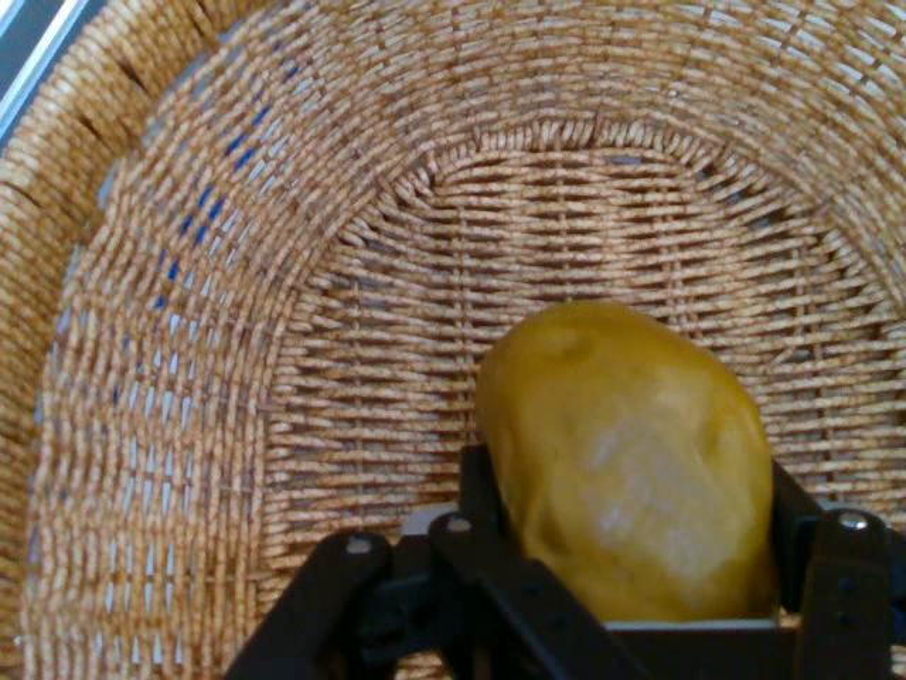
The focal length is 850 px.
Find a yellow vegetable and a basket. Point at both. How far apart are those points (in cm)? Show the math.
Yellow vegetable: at (627, 442), depth ~ 14.8 cm
Basket: at (281, 213), depth ~ 22.9 cm
Offset in the image plane ~ 9.2 cm
Depth offset = 22.9 - 14.8 = 8.1 cm
Total distance = sqrt(offset in the image plane**2 + depth offset**2) = sqrt(9.2**2 + 8.1**2) = 12.3 cm
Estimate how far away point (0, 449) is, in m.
0.168
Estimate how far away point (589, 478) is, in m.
0.146
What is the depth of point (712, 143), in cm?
24.4
